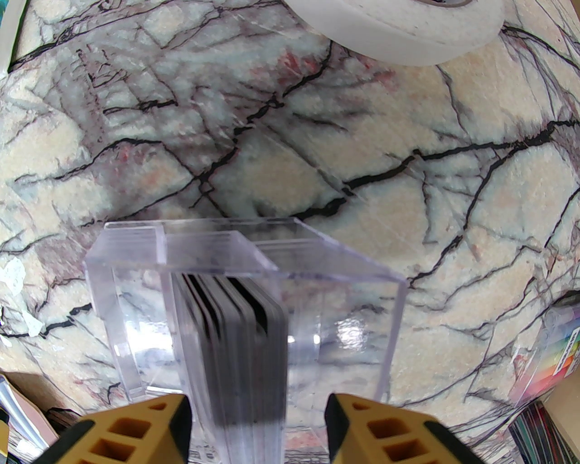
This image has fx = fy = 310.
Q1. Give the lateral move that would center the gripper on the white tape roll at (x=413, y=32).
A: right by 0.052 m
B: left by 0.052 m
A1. A

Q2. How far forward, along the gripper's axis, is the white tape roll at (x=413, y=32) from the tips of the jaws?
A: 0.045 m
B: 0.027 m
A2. A

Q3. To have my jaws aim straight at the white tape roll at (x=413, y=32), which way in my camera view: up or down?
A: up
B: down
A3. A

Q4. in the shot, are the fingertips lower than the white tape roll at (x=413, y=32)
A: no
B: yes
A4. B

